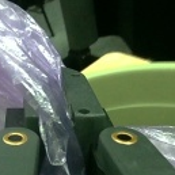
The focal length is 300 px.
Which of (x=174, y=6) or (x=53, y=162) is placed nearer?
(x=53, y=162)

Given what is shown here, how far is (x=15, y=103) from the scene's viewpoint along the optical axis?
0.112 metres

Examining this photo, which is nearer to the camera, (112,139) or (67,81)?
(112,139)

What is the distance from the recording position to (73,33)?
150.5 centimetres

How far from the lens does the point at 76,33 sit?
4.913ft

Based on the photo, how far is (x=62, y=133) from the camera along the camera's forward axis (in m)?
0.090

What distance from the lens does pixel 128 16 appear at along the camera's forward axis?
4.462ft

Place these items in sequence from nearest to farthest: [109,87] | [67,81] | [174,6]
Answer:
[67,81] < [109,87] < [174,6]

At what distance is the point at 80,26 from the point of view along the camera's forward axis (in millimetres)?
1472

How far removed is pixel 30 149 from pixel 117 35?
143.1cm

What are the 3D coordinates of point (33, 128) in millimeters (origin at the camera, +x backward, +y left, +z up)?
(-90, 17, -13)

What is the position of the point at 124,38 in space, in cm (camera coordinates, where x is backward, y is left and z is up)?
(-144.1, -16.3, 22.9)

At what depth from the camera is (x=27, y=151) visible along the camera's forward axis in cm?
7.0

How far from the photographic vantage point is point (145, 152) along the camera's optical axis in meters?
0.073

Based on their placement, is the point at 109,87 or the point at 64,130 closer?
the point at 64,130

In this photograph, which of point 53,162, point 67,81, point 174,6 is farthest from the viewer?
point 174,6

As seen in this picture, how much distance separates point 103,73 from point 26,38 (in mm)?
102

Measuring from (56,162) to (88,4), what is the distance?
1.404m

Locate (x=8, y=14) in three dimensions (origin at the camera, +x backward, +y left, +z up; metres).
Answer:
(-0.129, 0.035, 0.033)

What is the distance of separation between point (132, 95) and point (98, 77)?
0.091 ft

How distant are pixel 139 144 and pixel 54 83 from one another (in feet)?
0.139

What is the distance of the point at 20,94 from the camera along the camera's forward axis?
0.105m

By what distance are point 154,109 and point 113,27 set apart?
4.178 ft
